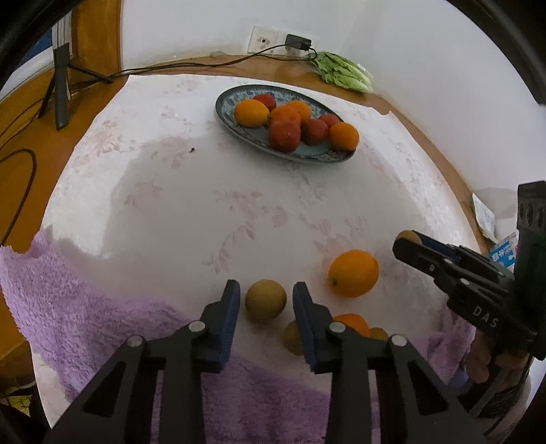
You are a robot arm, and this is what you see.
Of the two, the white flowered cloth near (205, 212) and the brownish round fruit near (265, 300), which is closest to the camera?
=> brownish round fruit
Which one is more in the foreground, the surface at (368, 152) or the blue patterned plate near (225, 102)?
=> blue patterned plate near (225, 102)
Could you estimate how much farther the surface at (410, 96) is from the camera than the surface at (114, 213) (mm)? Number only.
=> 324
Tell me the distance from the camera to the loose orange near (353, 272). (in mm) Number only.
=> 125
Tell me if the surface at (170, 323) is nearer to the camera than 200 mm.
=> yes
How far are the loose orange near (353, 272) and the white flowered cloth near (205, 212) from each other (mm)? Number only.
=> 113
What's farther from the viewpoint: the surface at (331, 159) or the surface at (260, 372)?
=> surface at (331, 159)
